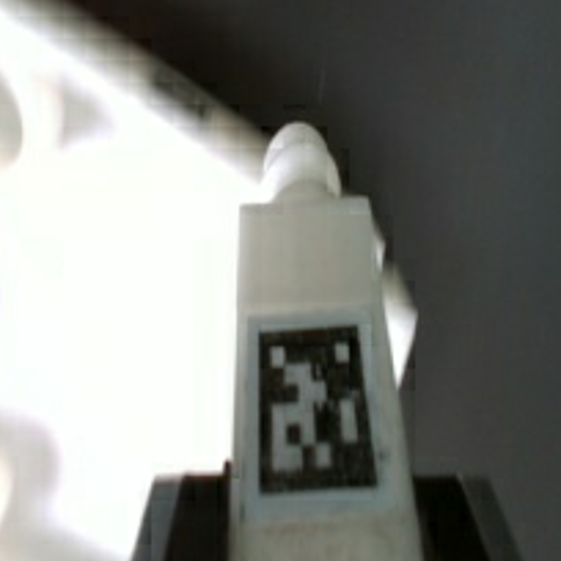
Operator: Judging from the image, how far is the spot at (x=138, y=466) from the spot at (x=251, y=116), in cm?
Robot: It's about 9.7cm.
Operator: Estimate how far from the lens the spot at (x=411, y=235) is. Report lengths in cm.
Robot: The camera is 19.6cm from the spot at (x=411, y=235).
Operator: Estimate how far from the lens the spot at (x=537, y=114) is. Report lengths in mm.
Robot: 185mm from the camera.
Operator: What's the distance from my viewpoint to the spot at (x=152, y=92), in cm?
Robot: About 16.9cm.
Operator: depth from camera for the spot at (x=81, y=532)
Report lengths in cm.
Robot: Close to 19.8cm.
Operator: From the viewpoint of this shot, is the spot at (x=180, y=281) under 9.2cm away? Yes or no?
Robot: No.
